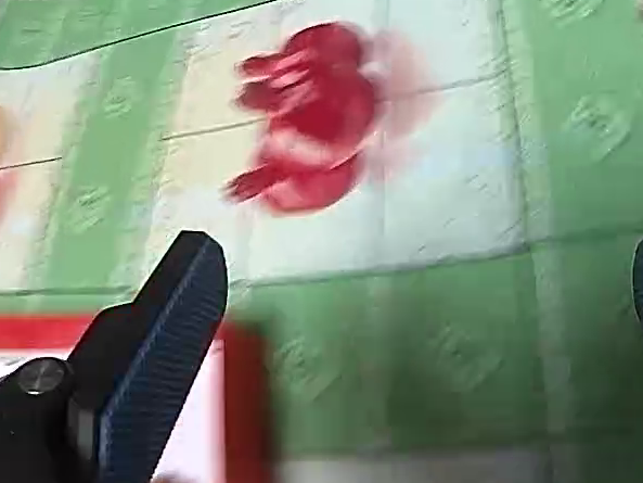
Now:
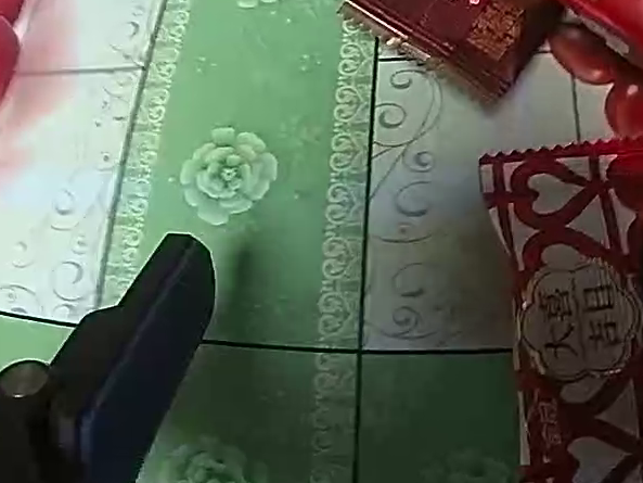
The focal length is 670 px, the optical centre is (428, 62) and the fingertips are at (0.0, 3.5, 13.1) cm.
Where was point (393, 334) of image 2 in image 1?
out of view
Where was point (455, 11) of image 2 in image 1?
out of view
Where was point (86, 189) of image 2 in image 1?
[487, 158]
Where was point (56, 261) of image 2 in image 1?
[476, 213]
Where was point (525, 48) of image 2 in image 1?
out of view
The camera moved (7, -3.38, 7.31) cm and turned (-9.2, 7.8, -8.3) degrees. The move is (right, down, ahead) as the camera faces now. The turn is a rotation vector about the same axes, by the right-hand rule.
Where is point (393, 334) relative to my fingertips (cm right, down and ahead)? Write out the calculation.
In image 1: out of view, so can't triangulate
Depth: about 12.5 cm
Right of the camera: about -0.7 cm
Down from the camera: about 5.4 cm
Offset = (right, down, depth) - fingertips = (-0.7, 5.4, 12.5) - (0.0, 3.5, 13.1) = (-0.7, 1.9, -0.6) cm
Would the fingertips close on that exact spot? maybe
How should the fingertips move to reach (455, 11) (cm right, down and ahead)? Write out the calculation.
In image 1: out of view, so can't triangulate
Depth: about 14.8 cm
Right of the camera = (x - centre x) * depth / focal length = (455 - 428) * 14.8 / 670 = 0.6 cm
Down from the camera = (y - centre y) * depth / focal length = (11 - 62) * 14.8 / 670 = -1.1 cm
Offset = (right, down, depth) - fingertips = (0.6, -1.1, 14.8) - (0.0, 3.5, 13.1) = (0.6, -4.6, 1.7) cm
Would the fingertips close on that exact spot? no
